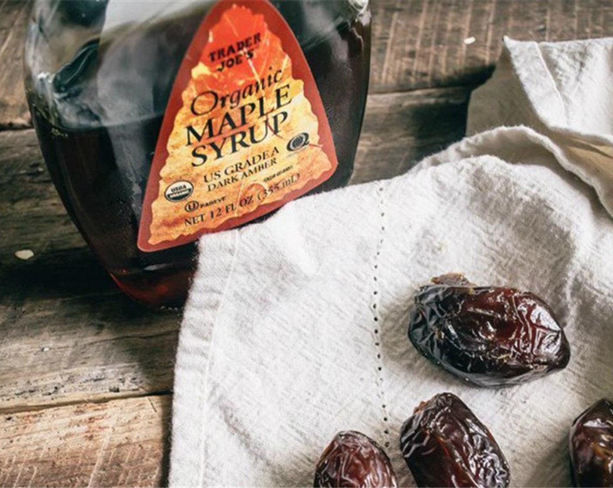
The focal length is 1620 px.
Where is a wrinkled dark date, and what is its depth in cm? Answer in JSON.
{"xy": [486, 332], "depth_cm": 42.7}
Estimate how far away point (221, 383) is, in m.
0.44
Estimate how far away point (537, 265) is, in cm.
45.1
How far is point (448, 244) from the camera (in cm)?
46.0
